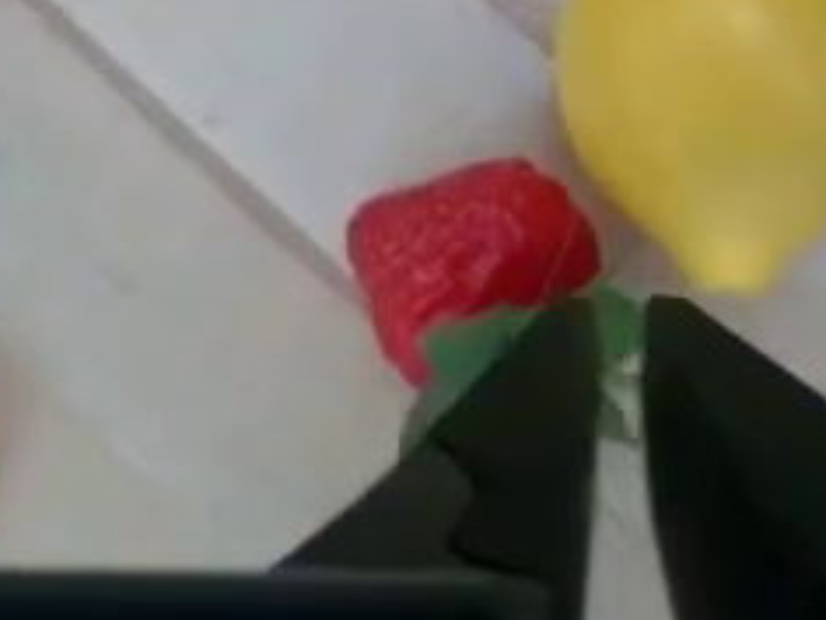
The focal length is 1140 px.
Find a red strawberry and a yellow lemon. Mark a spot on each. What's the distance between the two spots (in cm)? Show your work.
Red strawberry: pixel (481, 257), depth ≈ 14.6 cm
Yellow lemon: pixel (726, 40), depth ≈ 12.9 cm
Offset in the image plane ≈ 3.9 cm
Depth offset = 14.6 − 12.9 = 1.7 cm
Straight-line distance = √(offset in the image plane² + depth offset²) = √(3.9² + 1.7²) = 4.3 cm
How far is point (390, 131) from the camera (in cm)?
17.1
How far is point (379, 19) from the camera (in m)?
0.173
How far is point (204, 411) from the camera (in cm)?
16.8
